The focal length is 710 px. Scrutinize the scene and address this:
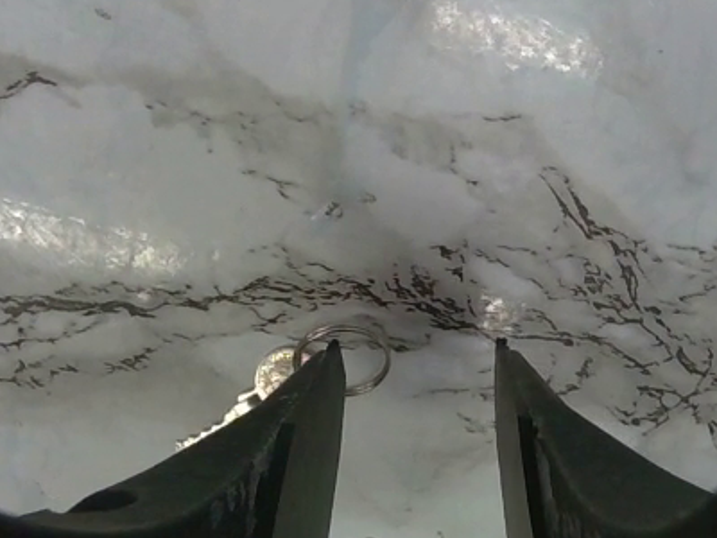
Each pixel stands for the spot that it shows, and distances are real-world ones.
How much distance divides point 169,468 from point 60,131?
92 millimetres

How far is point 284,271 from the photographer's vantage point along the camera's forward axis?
16.3 centimetres

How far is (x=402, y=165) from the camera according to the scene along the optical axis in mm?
155

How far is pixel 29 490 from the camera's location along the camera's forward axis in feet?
0.598

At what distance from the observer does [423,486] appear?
0.605ft

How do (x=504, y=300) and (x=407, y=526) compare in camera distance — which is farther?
(x=407, y=526)

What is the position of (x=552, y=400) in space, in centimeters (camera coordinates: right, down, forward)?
(3.1, 2.1, 10.9)

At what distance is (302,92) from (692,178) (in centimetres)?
9.1

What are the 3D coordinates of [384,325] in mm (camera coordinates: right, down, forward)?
(6, 13, 168)

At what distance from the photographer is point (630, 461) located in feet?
0.272

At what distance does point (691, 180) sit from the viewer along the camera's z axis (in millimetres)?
157

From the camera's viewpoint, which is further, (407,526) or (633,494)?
(407,526)

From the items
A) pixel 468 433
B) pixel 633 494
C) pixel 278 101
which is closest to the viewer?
pixel 633 494

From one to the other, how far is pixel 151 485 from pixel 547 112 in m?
0.112

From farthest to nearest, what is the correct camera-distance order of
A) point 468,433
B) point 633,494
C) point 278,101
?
point 468,433
point 278,101
point 633,494

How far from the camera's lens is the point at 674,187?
0.157 metres

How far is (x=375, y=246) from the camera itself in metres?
0.162

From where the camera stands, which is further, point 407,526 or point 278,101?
point 407,526

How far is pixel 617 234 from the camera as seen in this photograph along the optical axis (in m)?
0.161

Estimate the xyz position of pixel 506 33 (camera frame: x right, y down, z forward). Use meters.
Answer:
(0.031, -0.050, 0.146)

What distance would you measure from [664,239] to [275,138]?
0.093 metres

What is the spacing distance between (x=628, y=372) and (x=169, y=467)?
125 millimetres

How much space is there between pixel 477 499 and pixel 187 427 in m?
0.077
